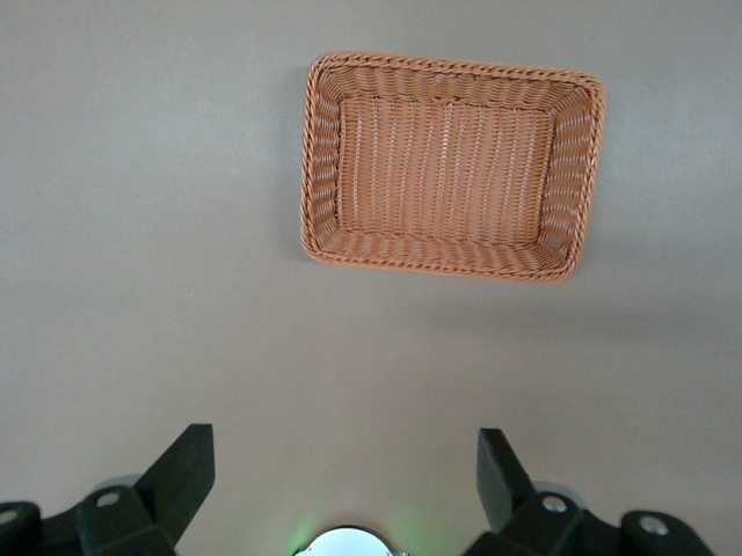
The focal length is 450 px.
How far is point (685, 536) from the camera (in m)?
0.09
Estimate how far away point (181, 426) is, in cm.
68.2
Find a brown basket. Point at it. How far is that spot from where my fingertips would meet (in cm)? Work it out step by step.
Where the fingertips would meet: pixel (346, 452), depth ~ 16.4 cm
Brown basket: pixel (449, 167), depth ~ 58.7 cm
Ahead = object depth - fingertip depth = 58.7 - 16.4 = 42.3 cm
Right of the fingertips ~ 10.8 cm
Down from the fingertips ~ -21.3 cm
Total distance = sqrt(ahead**2 + right**2 + down**2) = sqrt(42.3**2 + 10.8**2 + (-21.3)**2) = 48.6 cm
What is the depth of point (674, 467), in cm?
67.4
